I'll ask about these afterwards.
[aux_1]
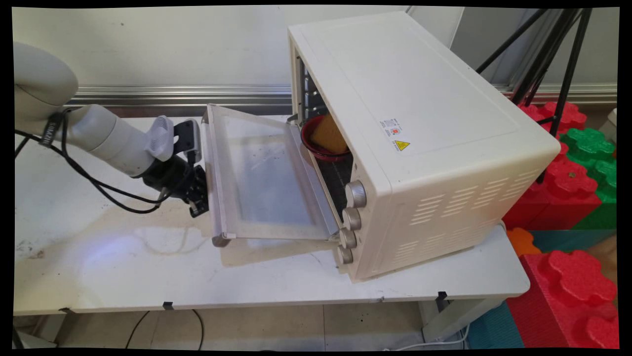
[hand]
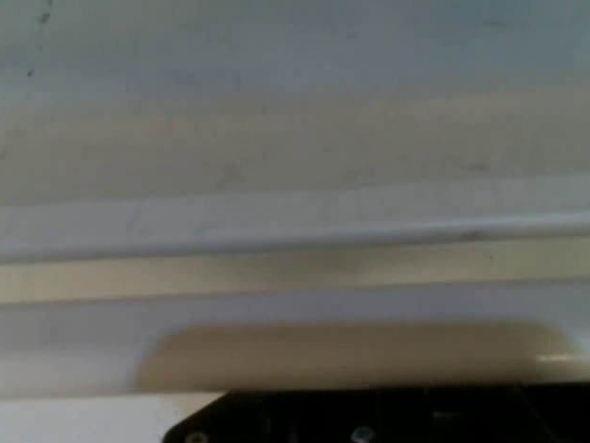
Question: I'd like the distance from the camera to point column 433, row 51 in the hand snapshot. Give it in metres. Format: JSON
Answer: {"answer_m": 0.278}

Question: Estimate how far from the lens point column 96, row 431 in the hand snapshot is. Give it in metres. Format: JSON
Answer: {"answer_m": 0.267}

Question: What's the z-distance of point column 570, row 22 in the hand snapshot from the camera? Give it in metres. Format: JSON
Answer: {"answer_m": 0.279}

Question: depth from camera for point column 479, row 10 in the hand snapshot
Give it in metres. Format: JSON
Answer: {"answer_m": 0.283}

